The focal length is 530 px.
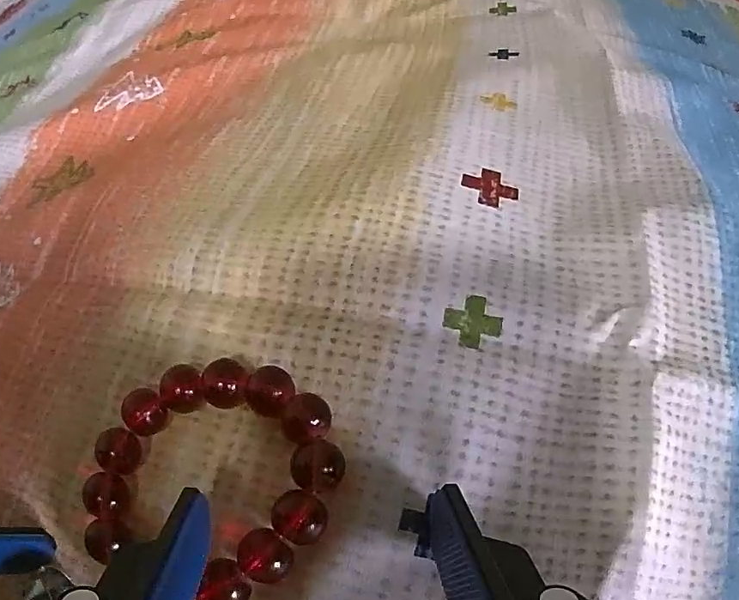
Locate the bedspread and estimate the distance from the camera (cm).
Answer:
(588, 242), 16.3 cm

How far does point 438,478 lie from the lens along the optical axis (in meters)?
0.122

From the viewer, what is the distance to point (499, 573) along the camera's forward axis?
80 millimetres

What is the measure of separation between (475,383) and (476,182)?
80 mm

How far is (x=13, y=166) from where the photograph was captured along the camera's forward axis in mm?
231

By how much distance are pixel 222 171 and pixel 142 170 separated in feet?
0.134

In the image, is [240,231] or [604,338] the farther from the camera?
[240,231]

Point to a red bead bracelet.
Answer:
(214, 479)

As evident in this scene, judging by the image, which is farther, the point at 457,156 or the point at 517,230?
the point at 457,156

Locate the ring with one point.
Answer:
[42, 586]

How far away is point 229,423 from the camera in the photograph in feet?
0.450

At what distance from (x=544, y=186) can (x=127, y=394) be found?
157mm

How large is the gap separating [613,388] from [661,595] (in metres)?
0.057

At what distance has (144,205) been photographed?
194 millimetres

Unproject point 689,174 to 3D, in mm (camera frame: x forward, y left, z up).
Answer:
(183, -130, 55)

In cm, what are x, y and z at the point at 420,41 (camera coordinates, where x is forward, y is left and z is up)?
(26.1, -2.9, 14.0)

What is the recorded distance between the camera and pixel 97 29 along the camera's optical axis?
33.1cm

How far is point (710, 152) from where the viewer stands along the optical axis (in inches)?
7.68

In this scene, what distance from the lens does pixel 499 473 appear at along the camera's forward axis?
12.1cm

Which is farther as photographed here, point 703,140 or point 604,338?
point 703,140
